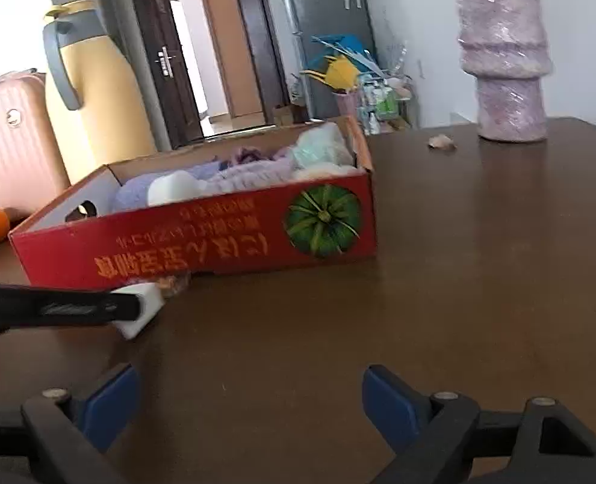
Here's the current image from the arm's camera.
which one closer to camera, point (266, 304) or point (533, 298)?
a) point (533, 298)
b) point (266, 304)
a
Depth of point (584, 358) from the viewer?
a) 10.4 centimetres
b) 20.2 centimetres
b
From the camera's viewpoint, is point (450, 177) closer in than point (111, 353)?
a) Yes
b) No
b
Assess if point (351, 0) is at a larger distance from the camera than point (248, 210).
a) No
b) Yes
b
